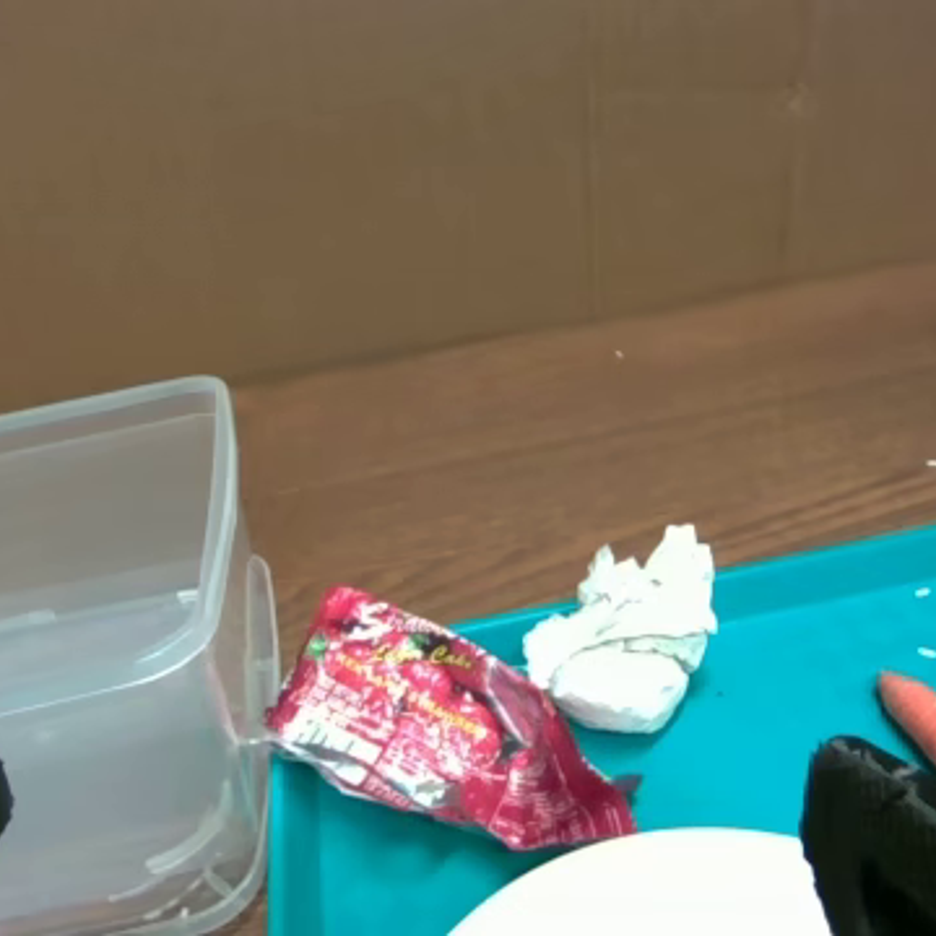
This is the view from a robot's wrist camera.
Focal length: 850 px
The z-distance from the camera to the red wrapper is twenty-eight centimetres.
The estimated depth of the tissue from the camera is twenty-nine centimetres.
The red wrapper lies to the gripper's right.
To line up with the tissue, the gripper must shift right.
